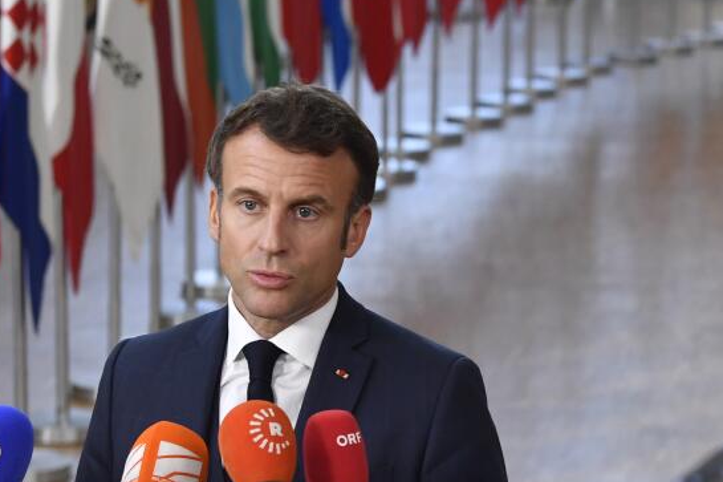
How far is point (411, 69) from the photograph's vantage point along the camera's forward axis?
28680 mm

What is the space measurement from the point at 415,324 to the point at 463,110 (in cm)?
879

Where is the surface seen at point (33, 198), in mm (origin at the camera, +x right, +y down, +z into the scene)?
(-1015, -132, 13293)

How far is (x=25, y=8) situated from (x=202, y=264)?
19.9 ft

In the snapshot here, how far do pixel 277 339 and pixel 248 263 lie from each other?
12 centimetres

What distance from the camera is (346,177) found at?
6.33m

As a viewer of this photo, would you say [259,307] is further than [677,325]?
No

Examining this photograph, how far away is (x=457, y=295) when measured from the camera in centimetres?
1786

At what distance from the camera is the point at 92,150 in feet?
45.3

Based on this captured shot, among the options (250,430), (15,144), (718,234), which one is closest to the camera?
(250,430)

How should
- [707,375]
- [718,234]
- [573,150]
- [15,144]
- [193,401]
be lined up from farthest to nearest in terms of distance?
[573,150]
[718,234]
[707,375]
[15,144]
[193,401]

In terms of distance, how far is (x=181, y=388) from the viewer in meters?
5.89

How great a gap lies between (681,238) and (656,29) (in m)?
13.1

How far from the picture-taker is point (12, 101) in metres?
13.1

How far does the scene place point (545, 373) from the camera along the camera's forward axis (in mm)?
15939

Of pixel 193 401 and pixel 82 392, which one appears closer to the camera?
pixel 193 401

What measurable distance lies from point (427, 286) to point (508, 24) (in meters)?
7.39

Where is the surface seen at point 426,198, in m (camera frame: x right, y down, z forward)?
(0.32, -0.21, 21.35)

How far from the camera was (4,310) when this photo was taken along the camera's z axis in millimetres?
17557

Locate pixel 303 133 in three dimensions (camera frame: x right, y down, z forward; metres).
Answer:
(-0.08, -0.16, 6.23)

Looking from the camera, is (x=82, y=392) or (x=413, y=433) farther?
(x=82, y=392)

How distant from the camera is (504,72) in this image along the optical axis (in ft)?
85.8

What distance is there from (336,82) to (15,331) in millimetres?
4354
